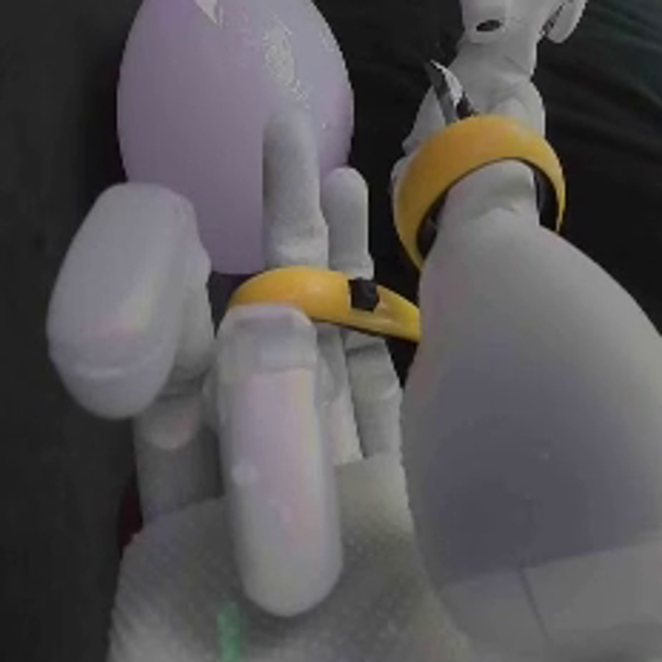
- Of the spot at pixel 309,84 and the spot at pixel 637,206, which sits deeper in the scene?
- The spot at pixel 637,206.
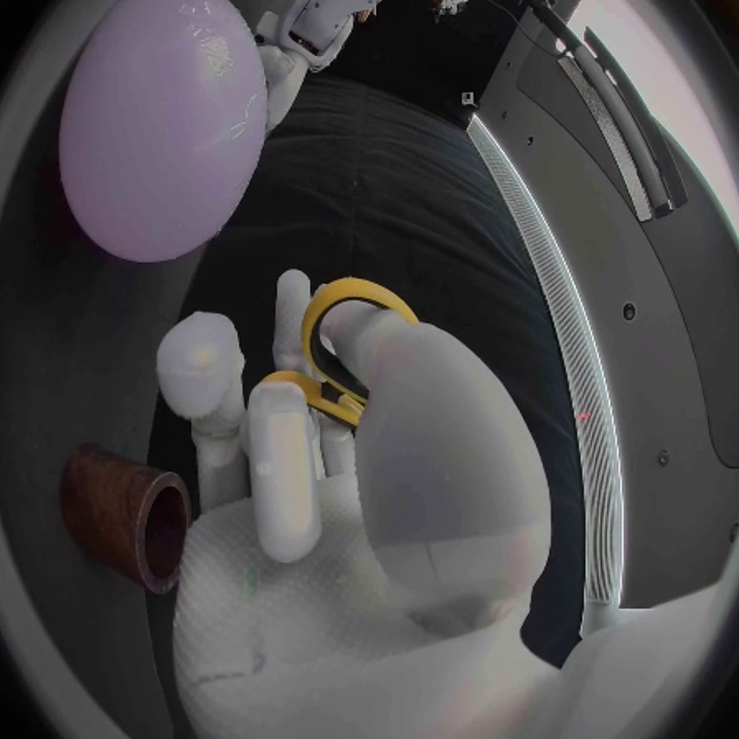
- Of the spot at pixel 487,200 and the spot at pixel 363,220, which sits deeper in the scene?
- The spot at pixel 487,200.
